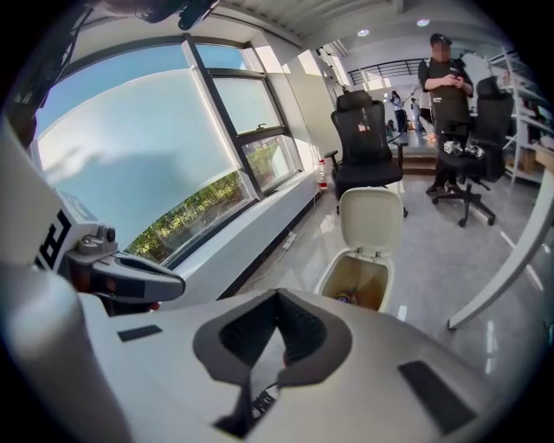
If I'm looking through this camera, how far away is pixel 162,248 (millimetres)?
852 mm
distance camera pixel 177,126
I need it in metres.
0.767 m
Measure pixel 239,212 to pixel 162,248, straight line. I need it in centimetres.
75.5 cm
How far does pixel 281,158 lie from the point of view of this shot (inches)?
67.1 in
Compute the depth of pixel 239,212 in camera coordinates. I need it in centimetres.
122.8 cm
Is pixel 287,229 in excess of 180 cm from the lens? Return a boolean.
False
